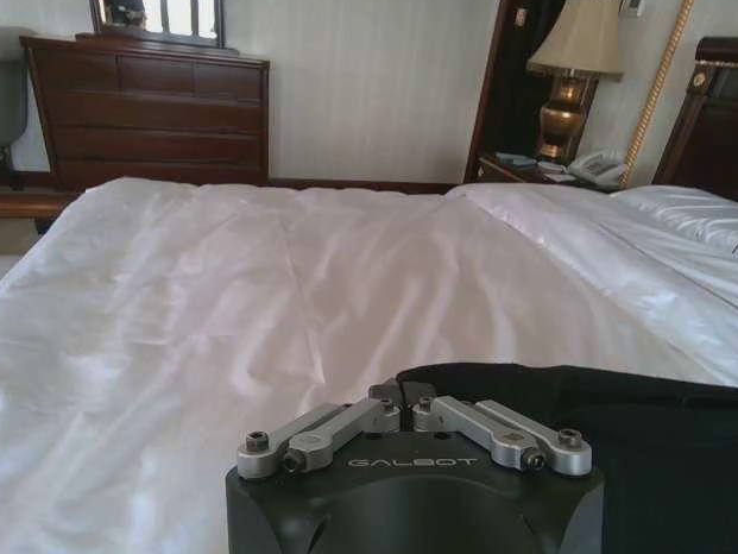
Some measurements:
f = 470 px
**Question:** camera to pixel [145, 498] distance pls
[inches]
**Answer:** 17.5 in

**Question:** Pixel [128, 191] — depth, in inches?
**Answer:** 46.4 in

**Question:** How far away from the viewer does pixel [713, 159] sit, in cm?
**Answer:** 176.1 cm

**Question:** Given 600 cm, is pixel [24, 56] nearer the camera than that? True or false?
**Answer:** true

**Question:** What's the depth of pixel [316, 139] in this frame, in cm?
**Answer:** 328.5 cm

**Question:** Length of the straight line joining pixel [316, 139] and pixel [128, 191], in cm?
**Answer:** 224.6 cm

